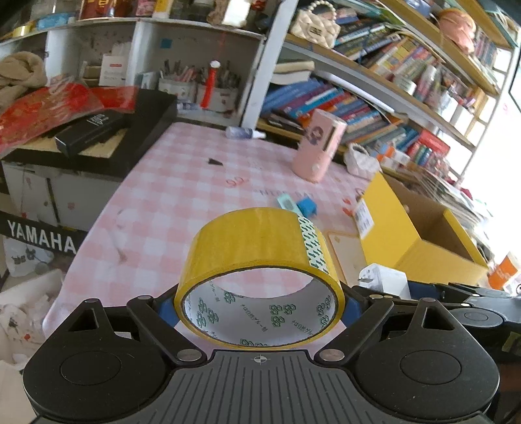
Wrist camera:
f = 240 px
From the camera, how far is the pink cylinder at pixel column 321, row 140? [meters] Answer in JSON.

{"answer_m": 0.510}

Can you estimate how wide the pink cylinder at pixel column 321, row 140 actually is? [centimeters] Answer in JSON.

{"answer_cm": 8.5}

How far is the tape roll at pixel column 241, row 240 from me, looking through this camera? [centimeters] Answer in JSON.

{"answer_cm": 10.4}

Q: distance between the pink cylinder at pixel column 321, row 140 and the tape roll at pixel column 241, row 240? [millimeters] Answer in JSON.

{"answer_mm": 472}

